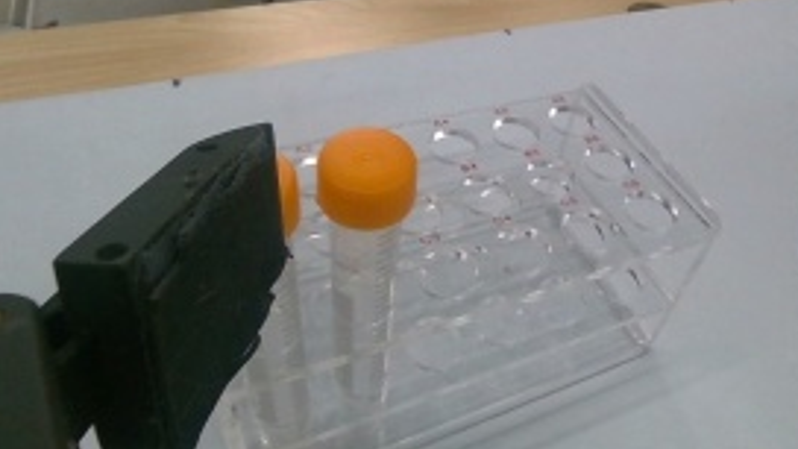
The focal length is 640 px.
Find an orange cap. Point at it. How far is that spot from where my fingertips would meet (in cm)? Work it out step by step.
Where the fingertips would meet: at (534, 158), depth: about 11.2 cm
Orange cap: at (368, 159), depth: about 13.2 cm
Ahead = object depth - fingertip depth = 13.2 - 11.2 = 2.0 cm
Right of the fingertips: about -3.2 cm
Down from the fingertips: about 0.1 cm
Straight-line distance = sqrt(ahead^2 + right^2 + down^2) = sqrt(2.0^2 + (-3.2)^2 + 0.1^2) = 3.8 cm
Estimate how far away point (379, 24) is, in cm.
43.5
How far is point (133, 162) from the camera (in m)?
0.29
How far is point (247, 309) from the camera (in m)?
0.08
